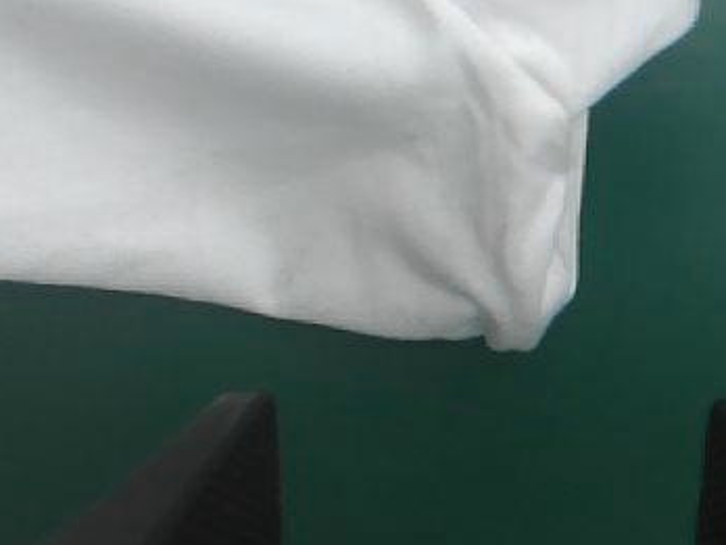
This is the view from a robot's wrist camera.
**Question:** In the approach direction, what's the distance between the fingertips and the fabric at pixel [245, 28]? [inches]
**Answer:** 3.2 inches

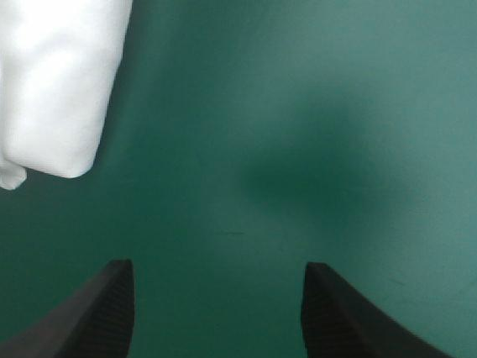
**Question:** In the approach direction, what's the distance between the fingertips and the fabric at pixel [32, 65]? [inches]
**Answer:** 3.3 inches

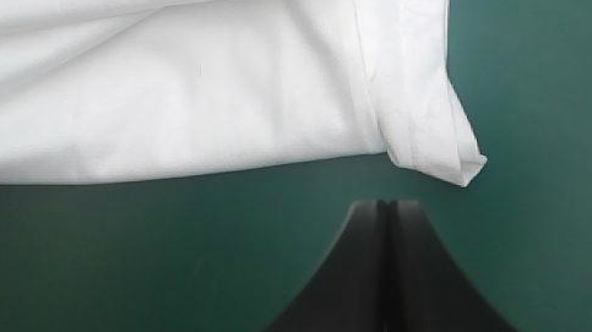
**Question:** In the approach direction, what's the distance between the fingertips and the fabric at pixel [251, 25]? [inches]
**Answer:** 8.1 inches

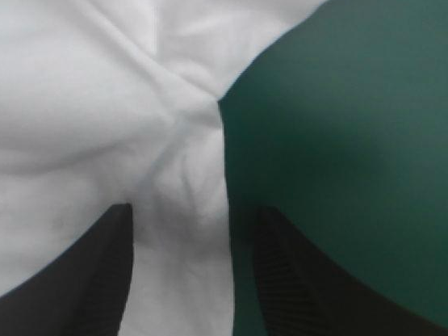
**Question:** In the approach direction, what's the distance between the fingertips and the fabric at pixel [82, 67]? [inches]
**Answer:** 0.3 inches

